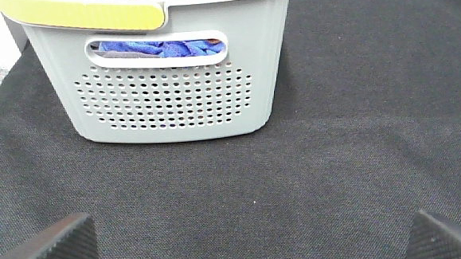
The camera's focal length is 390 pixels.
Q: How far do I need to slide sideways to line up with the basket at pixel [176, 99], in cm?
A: 7 centimetres to the left.
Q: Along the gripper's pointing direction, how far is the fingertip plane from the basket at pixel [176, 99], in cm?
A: It's 29 centimetres.
